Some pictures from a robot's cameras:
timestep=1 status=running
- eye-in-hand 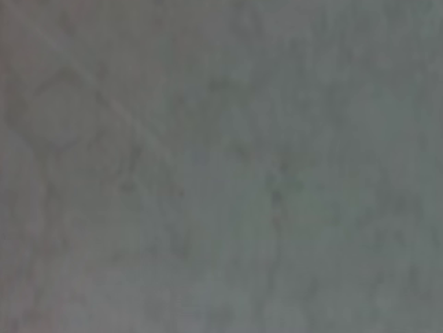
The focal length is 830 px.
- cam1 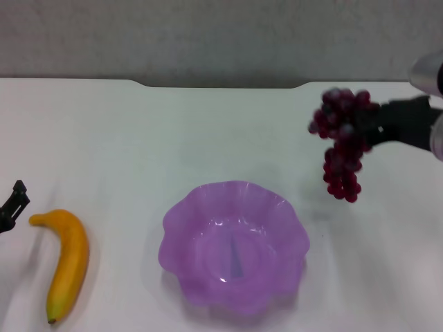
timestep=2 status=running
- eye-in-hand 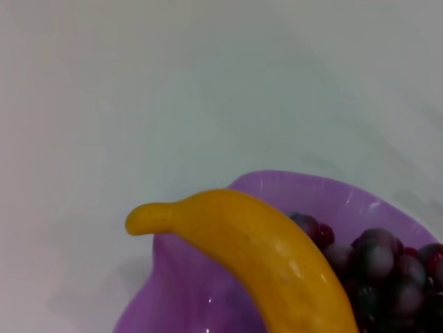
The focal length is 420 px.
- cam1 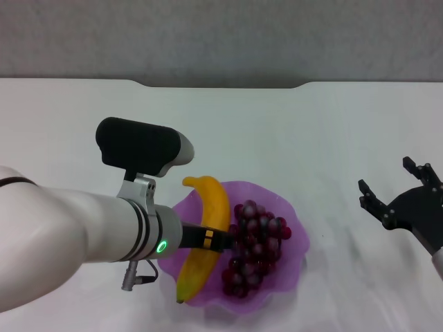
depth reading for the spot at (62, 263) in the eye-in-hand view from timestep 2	249 millimetres
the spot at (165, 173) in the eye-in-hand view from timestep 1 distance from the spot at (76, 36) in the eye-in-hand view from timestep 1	103 millimetres
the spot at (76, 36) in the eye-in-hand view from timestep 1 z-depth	544 millimetres
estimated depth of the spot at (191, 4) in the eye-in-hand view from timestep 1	534 millimetres
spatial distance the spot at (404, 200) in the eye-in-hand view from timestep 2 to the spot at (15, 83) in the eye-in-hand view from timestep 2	313 millimetres
